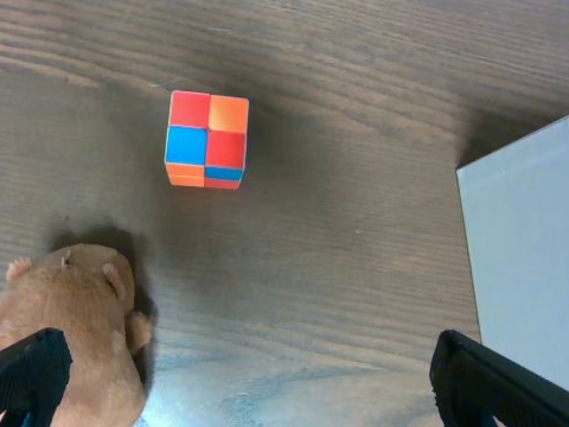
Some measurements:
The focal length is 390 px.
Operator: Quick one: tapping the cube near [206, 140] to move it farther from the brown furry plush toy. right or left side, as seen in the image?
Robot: Left
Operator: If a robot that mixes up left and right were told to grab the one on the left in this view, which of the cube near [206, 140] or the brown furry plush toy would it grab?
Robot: The cube
